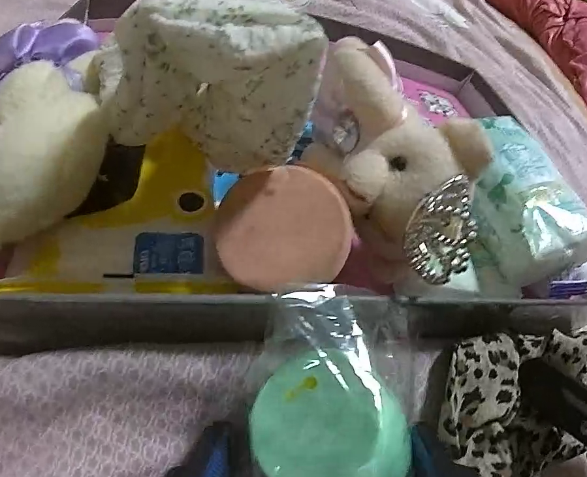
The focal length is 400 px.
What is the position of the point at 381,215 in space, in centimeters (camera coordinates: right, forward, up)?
(2.6, 11.6, 0.7)

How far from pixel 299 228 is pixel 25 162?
76mm

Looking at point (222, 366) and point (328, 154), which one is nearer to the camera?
point (222, 366)

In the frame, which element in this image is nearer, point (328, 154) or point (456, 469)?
point (456, 469)

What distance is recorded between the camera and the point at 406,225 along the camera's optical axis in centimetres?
11.2

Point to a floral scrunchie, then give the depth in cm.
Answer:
(211, 67), 6.9 cm

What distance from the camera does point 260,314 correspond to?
103 millimetres

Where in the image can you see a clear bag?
(328,439)

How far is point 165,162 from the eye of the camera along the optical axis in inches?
5.36

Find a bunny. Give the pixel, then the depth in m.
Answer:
(407,158), 0.116 m

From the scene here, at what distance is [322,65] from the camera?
0.246 ft

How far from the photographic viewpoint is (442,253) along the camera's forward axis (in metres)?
0.107

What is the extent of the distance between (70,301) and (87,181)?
0.118 ft

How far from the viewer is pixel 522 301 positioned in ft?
0.424

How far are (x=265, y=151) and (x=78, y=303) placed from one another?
0.191 feet

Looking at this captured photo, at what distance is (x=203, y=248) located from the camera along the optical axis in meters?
0.121

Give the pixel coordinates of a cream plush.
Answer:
[28, 165]

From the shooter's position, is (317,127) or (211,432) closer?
(211,432)

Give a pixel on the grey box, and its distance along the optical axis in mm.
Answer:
[100,322], 94 mm

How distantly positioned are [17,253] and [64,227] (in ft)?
0.057

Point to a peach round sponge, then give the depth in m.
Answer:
(283,230), 0.106 m

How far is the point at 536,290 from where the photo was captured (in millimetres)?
143

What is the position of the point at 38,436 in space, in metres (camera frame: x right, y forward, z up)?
(-0.073, 0.085, -0.050)
